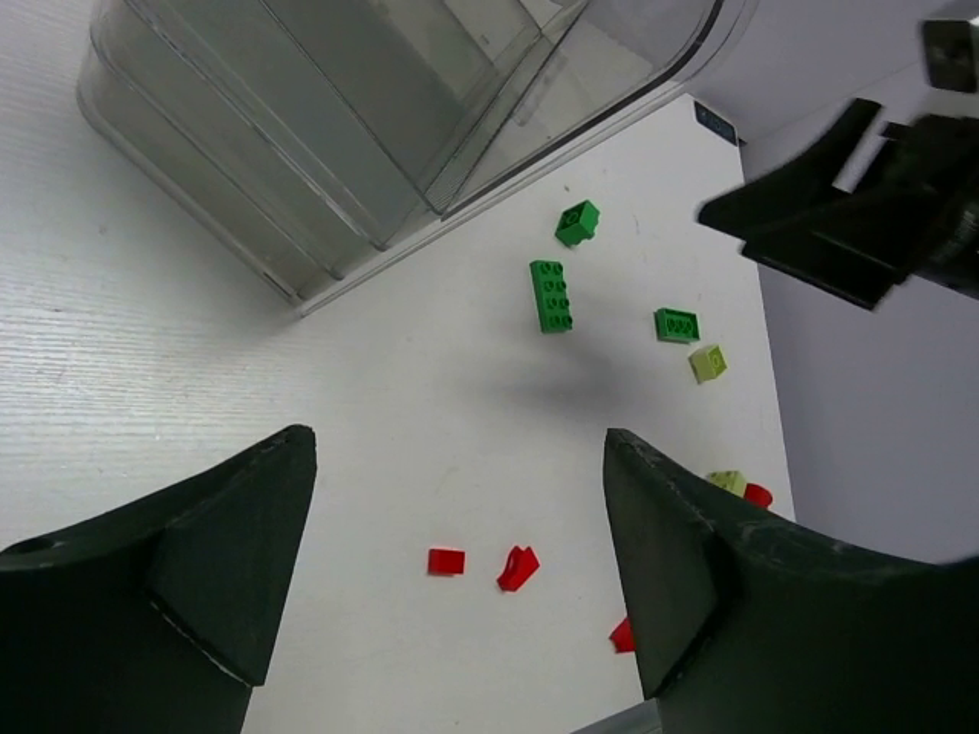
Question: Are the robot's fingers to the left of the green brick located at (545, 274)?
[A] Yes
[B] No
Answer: A

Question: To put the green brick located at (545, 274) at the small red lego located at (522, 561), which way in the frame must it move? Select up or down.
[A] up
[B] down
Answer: B

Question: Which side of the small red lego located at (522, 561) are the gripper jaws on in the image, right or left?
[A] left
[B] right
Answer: A

